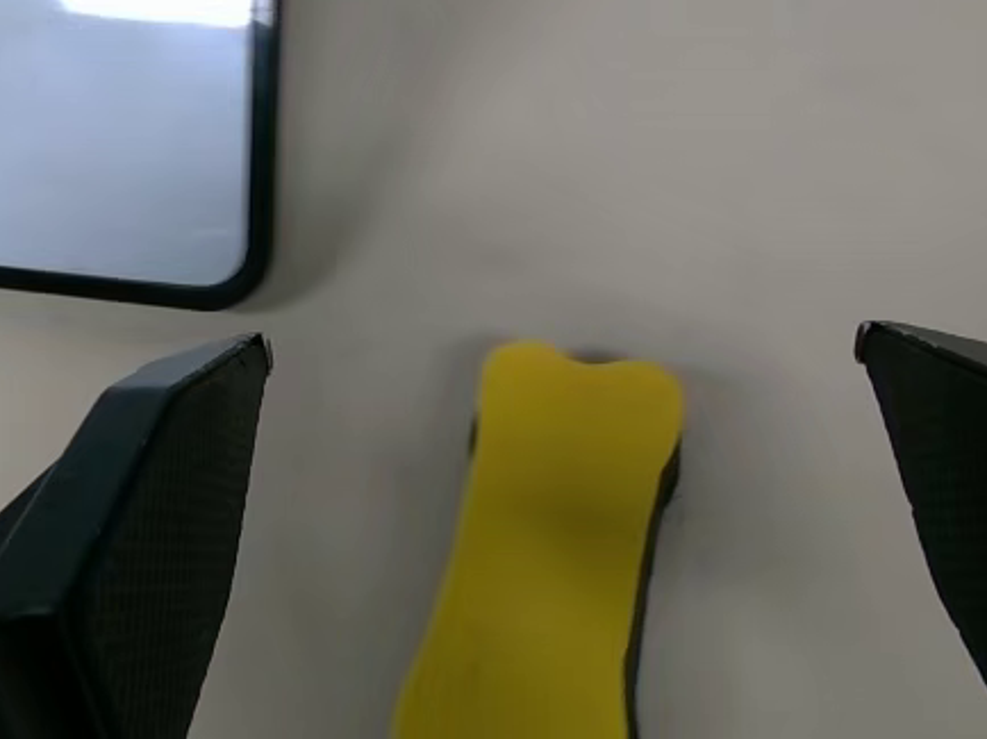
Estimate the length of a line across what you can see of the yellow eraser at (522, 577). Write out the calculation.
Actual size ≈ 3.1 cm
Opposite edges: (448, 564), (645, 600)
Size in pixels = sqrt((645 - 448)^2 + (600 - 564)^2) = 200 px
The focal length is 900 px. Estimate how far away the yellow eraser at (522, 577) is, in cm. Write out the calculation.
Depth = focal length * actual size / size in pixels = 900 * 3.1 / 200 = 13.9 cm
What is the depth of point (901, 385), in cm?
9.5
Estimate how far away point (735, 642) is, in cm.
14.4
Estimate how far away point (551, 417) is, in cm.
14.0
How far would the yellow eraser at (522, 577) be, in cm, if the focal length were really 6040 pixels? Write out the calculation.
Depth = focal length * actual size / size in pixels = 6040 * 3.1 / 200 = 93.6 cm
